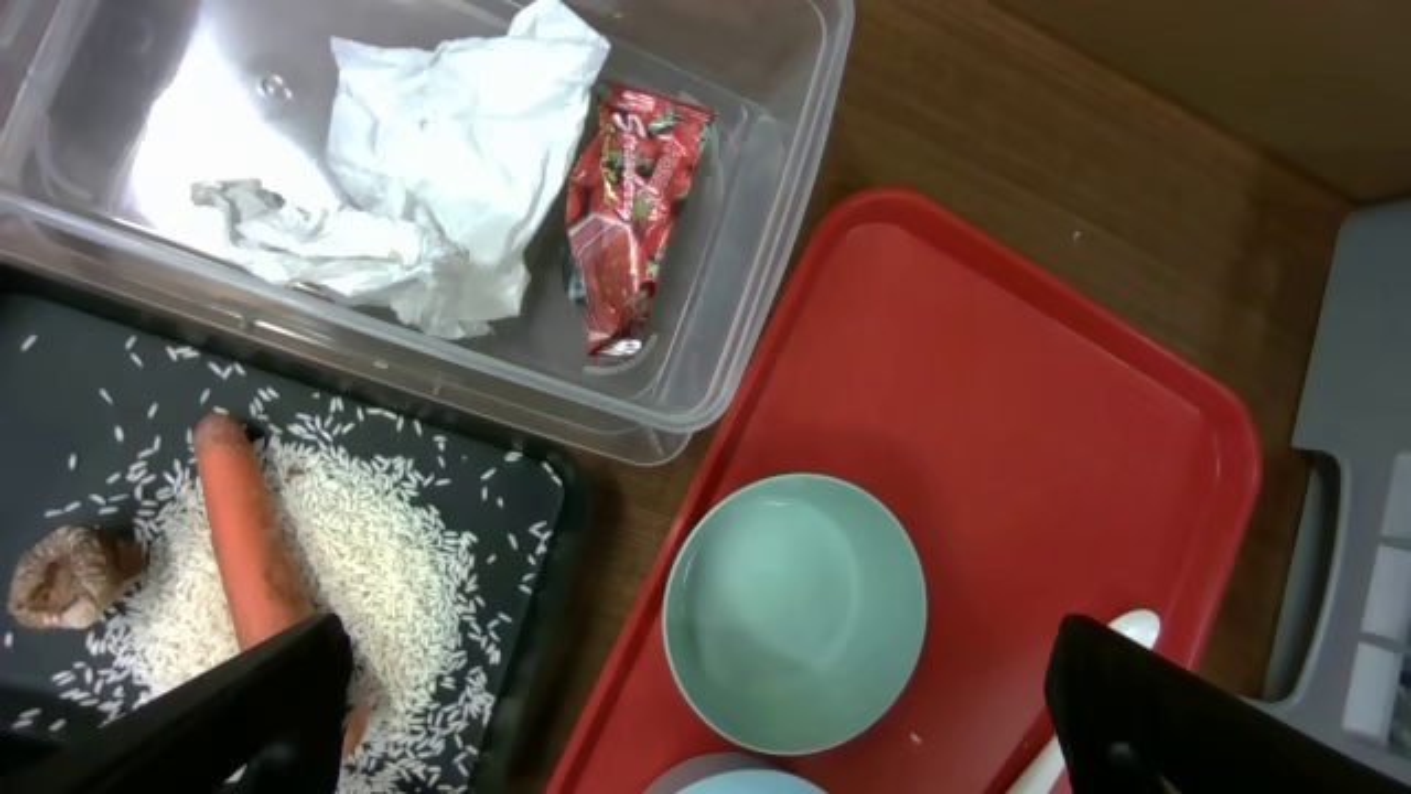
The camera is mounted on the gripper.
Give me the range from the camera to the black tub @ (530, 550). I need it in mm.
Approx. 328 millimeters
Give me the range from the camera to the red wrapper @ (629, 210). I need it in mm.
Approx. 324 millimeters
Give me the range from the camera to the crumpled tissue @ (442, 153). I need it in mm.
Approx. 301 millimeters
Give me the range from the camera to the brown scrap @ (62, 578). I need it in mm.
Approx. 264 millimeters
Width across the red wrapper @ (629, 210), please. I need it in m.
Approx. 0.05 meters
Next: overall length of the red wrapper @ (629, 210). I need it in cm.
Approx. 11 centimeters
